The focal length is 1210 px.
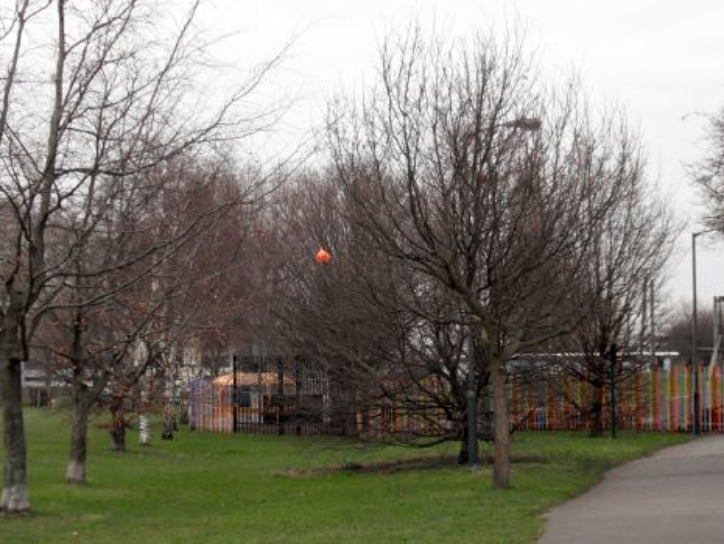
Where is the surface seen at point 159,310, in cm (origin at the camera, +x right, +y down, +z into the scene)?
(-411, 79, 2461)

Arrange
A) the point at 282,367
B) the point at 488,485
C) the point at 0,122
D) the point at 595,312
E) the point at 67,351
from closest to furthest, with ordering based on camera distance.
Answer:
the point at 0,122 < the point at 488,485 < the point at 67,351 < the point at 595,312 < the point at 282,367

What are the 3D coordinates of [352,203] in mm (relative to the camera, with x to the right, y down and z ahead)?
(-176, -1294, 22950)

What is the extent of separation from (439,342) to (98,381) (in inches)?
281

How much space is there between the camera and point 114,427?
3516 cm

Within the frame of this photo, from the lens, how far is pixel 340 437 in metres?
31.5

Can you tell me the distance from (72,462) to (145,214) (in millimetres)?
6726

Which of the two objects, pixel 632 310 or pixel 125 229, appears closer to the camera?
pixel 125 229

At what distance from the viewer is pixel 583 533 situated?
14.5 meters

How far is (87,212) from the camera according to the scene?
714 inches

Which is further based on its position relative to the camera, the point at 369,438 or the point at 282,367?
the point at 282,367

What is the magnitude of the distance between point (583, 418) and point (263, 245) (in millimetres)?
12440

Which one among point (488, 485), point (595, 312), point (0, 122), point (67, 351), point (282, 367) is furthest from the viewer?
point (282, 367)

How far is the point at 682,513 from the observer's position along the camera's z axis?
1628 centimetres

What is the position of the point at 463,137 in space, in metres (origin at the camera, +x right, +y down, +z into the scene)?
(1.71, -2.26, 20.54)

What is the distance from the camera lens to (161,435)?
46344 mm

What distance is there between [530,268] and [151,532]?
27.3 feet

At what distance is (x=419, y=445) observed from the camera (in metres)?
27.1

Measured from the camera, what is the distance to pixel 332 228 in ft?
97.0

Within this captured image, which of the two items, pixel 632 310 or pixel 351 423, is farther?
pixel 632 310

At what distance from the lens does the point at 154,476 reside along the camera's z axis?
27.1 metres

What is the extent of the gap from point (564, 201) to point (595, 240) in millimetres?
3889

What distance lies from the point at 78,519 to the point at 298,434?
24.6 meters
